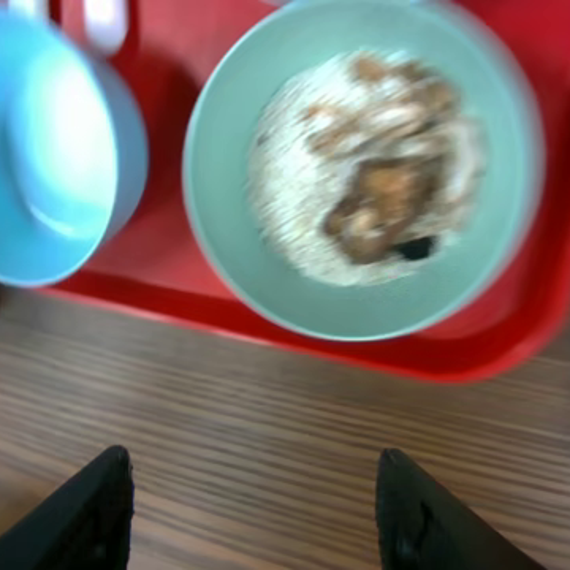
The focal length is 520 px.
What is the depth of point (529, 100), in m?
0.19
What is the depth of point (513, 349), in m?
0.21
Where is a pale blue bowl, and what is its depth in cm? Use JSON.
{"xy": [24, 220], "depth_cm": 27.7}
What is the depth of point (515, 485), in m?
0.24
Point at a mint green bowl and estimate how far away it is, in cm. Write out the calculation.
Location: (319, 29)
Edges: (184, 170), (542, 170)
Size in pixels = 542 - 184 = 358 px
Real size ~ 12.2 cm
Depth = focal length * real size / size in pixels = 520 * 12.2 / 358 = 17.7 cm
